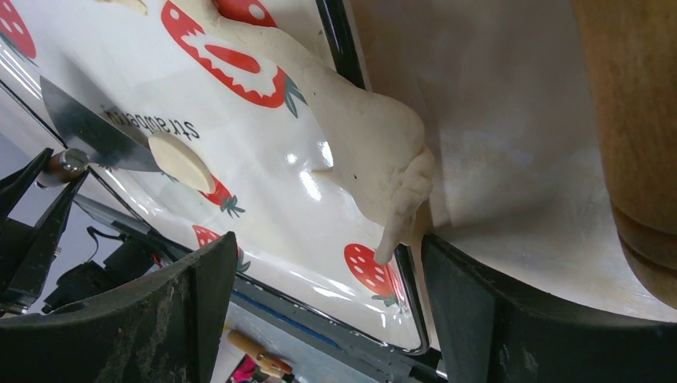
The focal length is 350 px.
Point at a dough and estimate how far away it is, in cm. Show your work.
Pixel: (180, 163)
Edges: (152, 136), (210, 193)
Size in the image = sqrt((210 - 152)**2 + (193 - 136)**2) = 81 px
Real size ~ 5.0 cm
Depth = focal length * real size / size in the image = 350 * 5.0 / 81 = 21.6 cm
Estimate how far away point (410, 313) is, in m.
0.18
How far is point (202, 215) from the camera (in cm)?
29.5
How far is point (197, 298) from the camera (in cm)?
10.3
